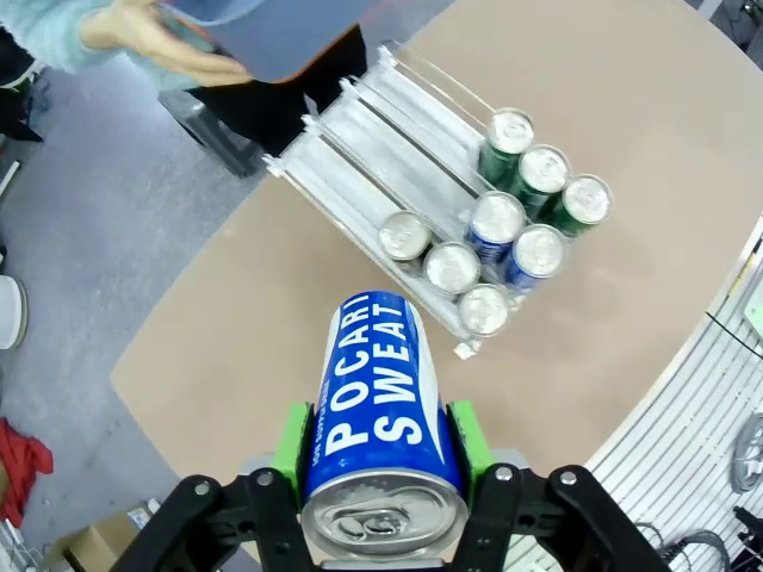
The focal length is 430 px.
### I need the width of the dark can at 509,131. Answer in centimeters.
Best guess: 3.7 cm.

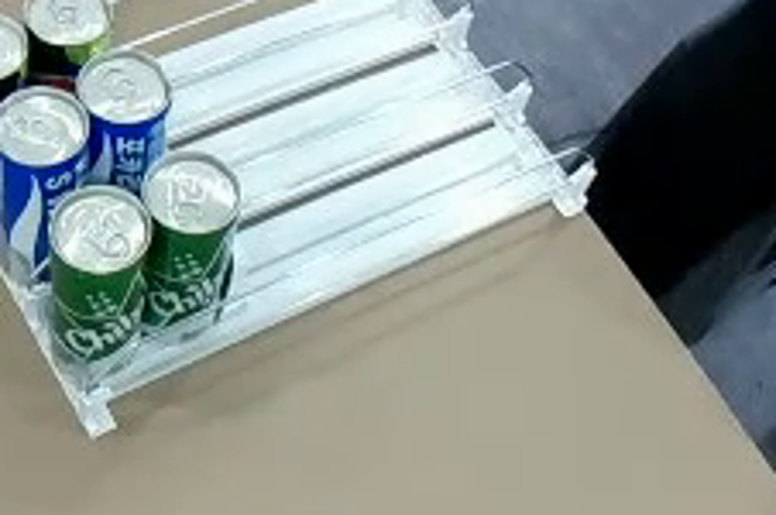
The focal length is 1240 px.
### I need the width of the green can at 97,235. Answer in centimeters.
Best guess: 4.6 cm.

